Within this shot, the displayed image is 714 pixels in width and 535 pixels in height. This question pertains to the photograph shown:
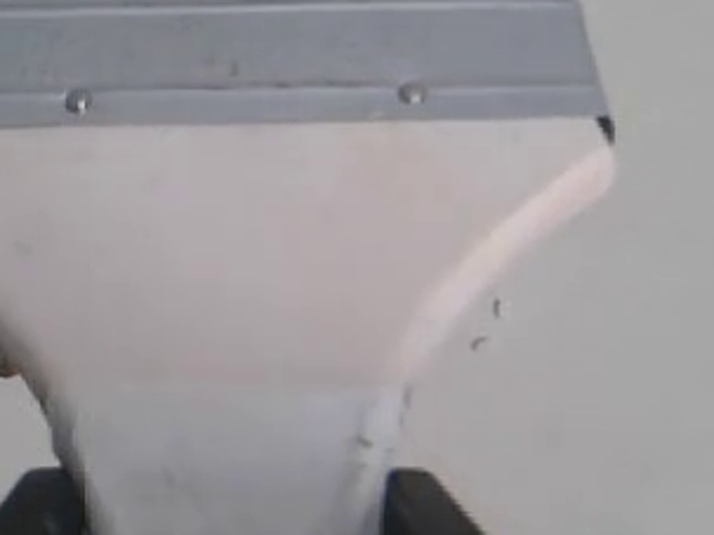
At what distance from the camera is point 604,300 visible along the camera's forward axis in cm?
30.1

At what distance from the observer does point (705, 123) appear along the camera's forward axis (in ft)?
0.976

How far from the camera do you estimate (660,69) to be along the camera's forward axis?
30.1 centimetres

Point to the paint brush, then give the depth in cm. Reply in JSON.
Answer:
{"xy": [215, 210], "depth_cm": 11.3}

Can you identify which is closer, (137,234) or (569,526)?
(137,234)

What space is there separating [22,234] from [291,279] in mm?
27

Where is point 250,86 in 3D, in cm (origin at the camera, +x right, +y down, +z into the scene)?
(-1.1, -1.8, 11.6)

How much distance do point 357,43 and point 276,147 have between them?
0.014m

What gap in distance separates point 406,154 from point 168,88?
25 millimetres

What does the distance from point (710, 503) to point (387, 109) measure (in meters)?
0.206

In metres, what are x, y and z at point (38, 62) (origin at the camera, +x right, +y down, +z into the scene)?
(-0.032, -0.021, 0.114)

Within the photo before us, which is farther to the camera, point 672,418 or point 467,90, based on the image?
point 672,418

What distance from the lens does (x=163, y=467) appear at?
104 mm

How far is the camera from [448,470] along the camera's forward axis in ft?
1.011

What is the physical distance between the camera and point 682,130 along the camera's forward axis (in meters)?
0.299

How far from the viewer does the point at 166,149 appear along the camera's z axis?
0.373 feet

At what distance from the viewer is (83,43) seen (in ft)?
0.379
